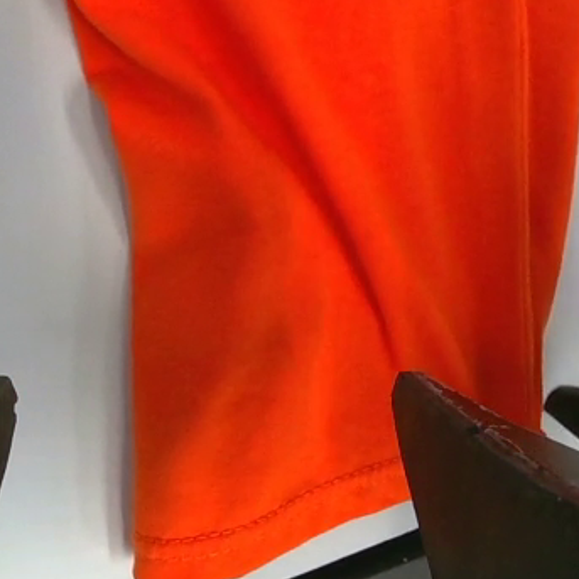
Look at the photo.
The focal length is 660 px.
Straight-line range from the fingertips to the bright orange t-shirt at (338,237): 0.07 m.
